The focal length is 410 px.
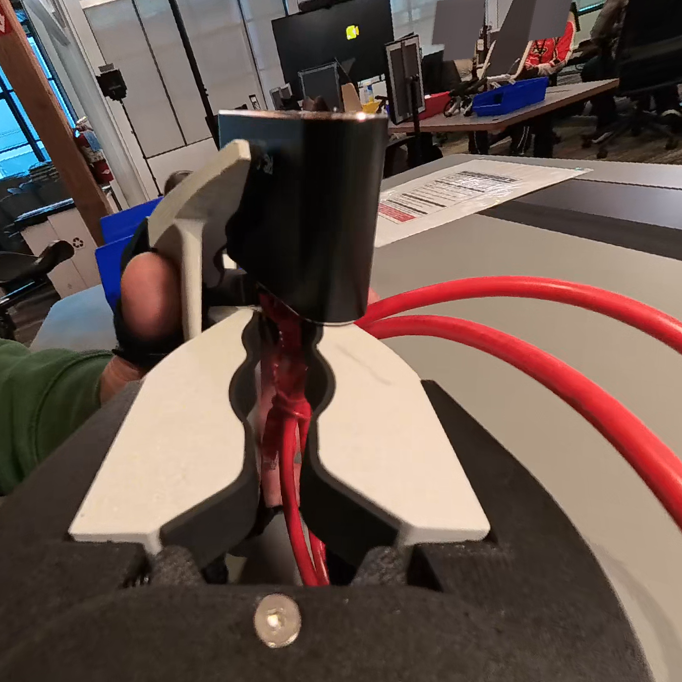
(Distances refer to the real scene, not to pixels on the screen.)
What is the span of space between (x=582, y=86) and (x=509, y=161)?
7.357ft

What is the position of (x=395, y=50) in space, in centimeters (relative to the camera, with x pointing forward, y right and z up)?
(181.5, 21.7, 126.4)

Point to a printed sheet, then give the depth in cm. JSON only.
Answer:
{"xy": [464, 189], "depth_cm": 59.6}

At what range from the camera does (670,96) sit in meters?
3.355

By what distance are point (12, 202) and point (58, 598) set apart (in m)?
5.244

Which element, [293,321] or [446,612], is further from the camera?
[293,321]

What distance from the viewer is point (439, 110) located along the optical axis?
9.095ft

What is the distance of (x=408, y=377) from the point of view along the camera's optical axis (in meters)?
0.099

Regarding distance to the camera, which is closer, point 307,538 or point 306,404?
point 306,404

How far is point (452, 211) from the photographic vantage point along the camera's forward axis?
1.746ft

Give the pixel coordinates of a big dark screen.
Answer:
[332, 32]

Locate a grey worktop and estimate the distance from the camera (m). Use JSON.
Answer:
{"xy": [536, 252], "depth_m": 0.397}

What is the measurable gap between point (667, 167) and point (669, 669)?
1.729 ft

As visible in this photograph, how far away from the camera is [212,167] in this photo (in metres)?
0.108

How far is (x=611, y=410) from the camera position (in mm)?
80

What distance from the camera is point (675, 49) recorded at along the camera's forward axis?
2.944 m

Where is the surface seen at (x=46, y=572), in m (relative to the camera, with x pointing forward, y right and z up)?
(0.053, -0.043, -0.033)

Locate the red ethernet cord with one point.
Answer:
(281, 384)

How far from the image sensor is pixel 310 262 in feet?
0.353

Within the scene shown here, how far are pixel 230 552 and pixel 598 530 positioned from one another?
16.0 cm

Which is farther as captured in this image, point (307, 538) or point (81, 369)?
point (81, 369)
